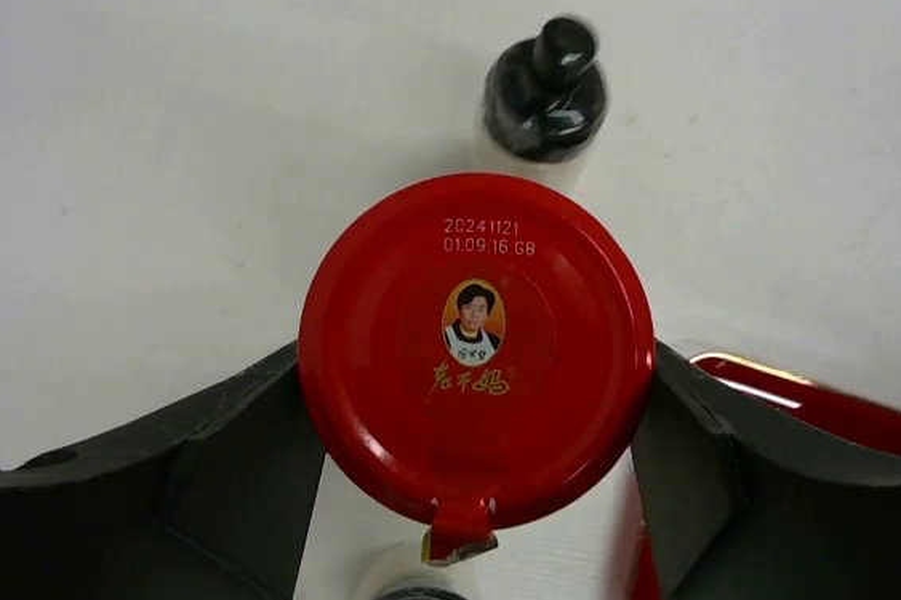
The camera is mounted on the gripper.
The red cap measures 0.065 m across.
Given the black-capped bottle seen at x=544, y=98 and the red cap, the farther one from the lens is the black-capped bottle.
